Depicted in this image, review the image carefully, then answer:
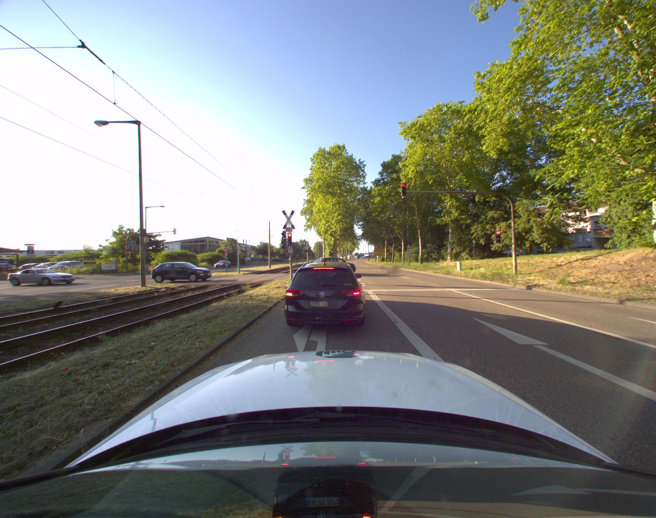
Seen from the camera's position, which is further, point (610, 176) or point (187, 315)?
point (610, 176)

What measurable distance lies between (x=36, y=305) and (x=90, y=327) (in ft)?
17.0

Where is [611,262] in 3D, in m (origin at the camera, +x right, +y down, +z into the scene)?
(13.73, 0.22, 12.09)

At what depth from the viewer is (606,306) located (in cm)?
733

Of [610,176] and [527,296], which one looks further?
[610,176]

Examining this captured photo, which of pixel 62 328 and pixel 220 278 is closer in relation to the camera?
pixel 62 328

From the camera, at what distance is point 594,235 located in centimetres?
4074

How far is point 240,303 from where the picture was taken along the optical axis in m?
7.72

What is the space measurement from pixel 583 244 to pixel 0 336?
239 ft

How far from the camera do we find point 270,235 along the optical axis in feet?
142

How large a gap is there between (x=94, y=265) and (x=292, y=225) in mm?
33444

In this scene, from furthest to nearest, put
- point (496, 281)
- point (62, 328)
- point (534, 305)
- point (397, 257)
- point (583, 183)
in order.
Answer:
point (397, 257) > point (583, 183) > point (496, 281) > point (534, 305) > point (62, 328)

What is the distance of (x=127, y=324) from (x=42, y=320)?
2.71m

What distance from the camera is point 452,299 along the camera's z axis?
8887mm

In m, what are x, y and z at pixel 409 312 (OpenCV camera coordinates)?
(2.15, 1.52, 6.89)

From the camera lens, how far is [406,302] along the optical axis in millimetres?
8375

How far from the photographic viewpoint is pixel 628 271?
10.7 m

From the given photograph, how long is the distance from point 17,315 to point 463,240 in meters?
41.9

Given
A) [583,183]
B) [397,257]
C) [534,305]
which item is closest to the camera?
[534,305]

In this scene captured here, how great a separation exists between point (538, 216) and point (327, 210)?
24201mm

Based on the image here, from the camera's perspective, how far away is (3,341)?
16.7 ft

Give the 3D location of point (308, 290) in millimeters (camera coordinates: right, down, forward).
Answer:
(-476, 640, 4817)

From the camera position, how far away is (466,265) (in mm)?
23646
